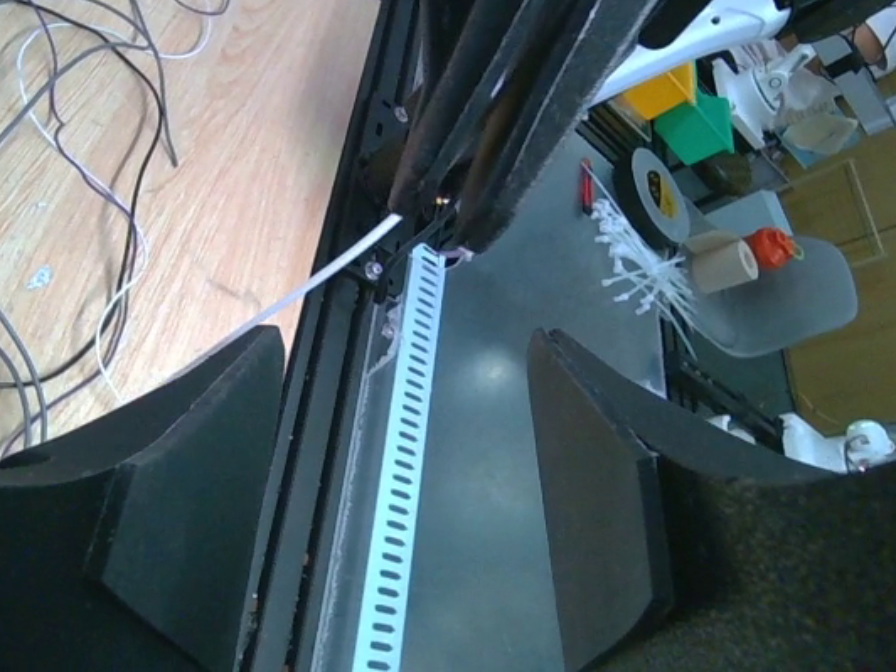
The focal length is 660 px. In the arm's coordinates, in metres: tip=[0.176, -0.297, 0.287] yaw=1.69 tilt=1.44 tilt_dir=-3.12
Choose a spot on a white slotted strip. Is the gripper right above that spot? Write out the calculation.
White slotted strip: at (384, 603)
Going straight down, the gripper lands at: (47, 517)
Gap right in the picture ~ 0.227 m
Gap up in the picture ~ -0.031 m
Picture right, in the arm's axes = (cos(yaw), sin(yaw)) = (cos(1.69), sin(1.69)) = (-0.119, 0.993)
Picture up, in the arm's axes = (-sin(yaw), cos(yaw)) = (-0.993, -0.119)
Move = gap right * picture right + gap up * picture up = 0.227 * (-0.119, 0.993) + (-0.031) * (-0.993, -0.119) = (0.004, 0.229) m
Goal = tip + move = (0.176, -0.297) + (0.004, 0.229) = (0.180, -0.068) m
Length of the move = sqrt(0.004**2 + 0.229**2) = 0.229 m
Lined up (within 0.02 m)? 0.229 >= 0.02, so no
